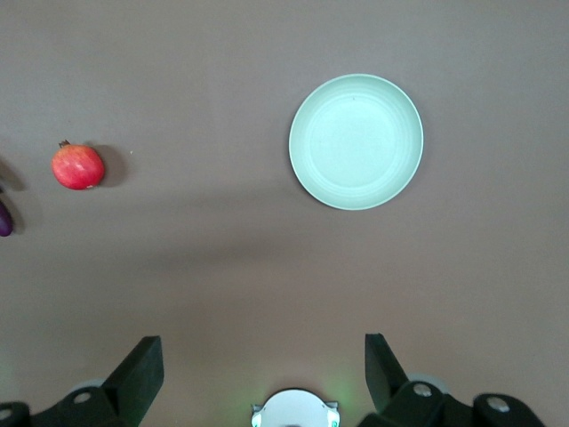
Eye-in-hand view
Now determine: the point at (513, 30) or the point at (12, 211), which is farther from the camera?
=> the point at (12, 211)
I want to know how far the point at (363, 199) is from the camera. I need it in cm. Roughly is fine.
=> 61 centimeters
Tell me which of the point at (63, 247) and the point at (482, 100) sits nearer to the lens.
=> the point at (482, 100)
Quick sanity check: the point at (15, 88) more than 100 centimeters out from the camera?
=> no
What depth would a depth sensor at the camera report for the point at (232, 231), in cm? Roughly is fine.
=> 65 centimeters
